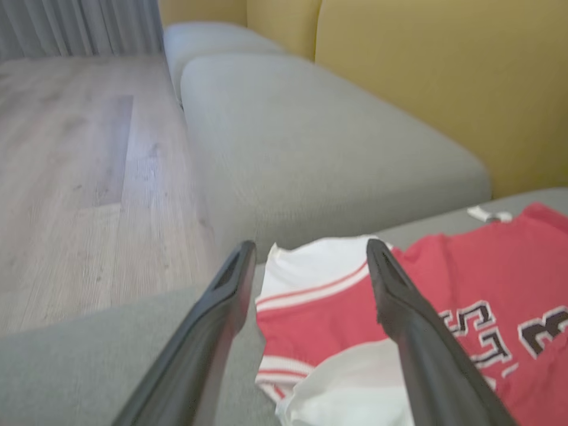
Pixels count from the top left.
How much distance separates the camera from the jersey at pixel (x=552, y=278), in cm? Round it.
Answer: 28 centimetres.
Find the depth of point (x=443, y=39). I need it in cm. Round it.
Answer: Around 70 centimetres.
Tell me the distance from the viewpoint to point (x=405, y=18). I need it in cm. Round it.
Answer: Estimated at 81 centimetres.
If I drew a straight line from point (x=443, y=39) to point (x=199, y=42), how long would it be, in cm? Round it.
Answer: About 116 centimetres.
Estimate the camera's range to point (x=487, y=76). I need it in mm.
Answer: 603 millimetres, roughly.
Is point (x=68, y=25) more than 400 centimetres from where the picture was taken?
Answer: No
